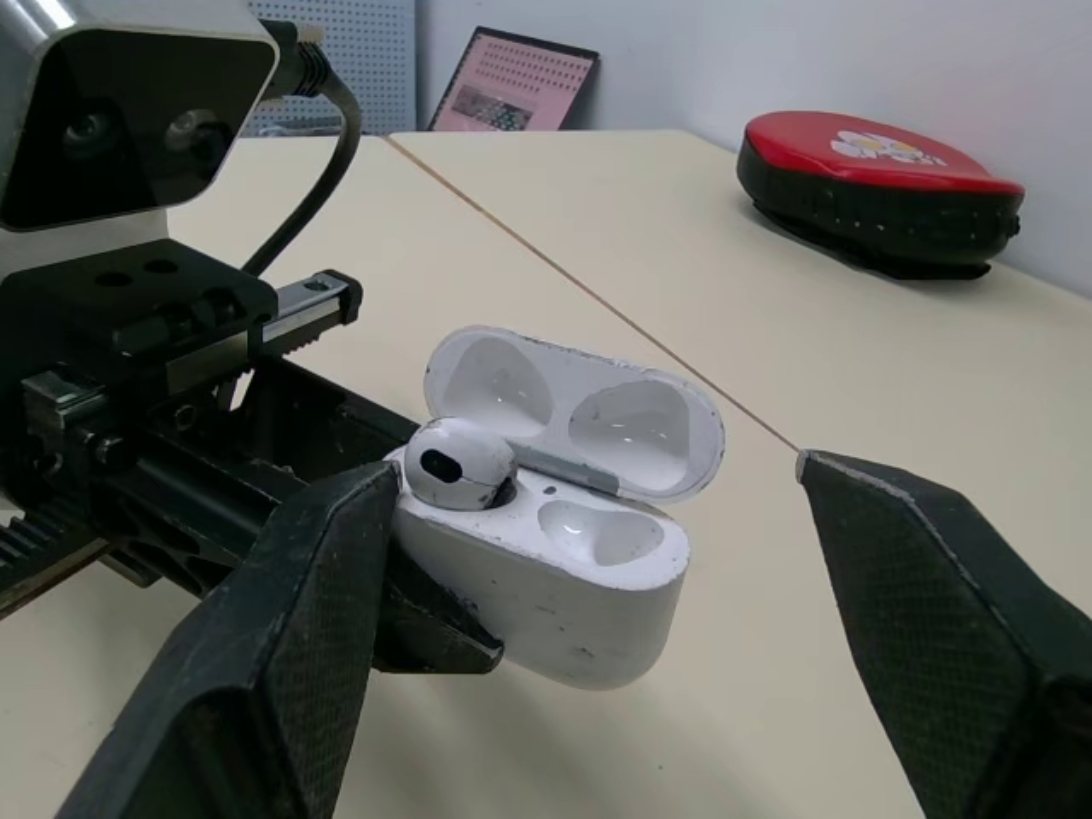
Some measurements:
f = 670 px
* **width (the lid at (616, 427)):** 2.0 cm
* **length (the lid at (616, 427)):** 5.3 cm
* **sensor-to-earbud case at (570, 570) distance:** 9.1 cm
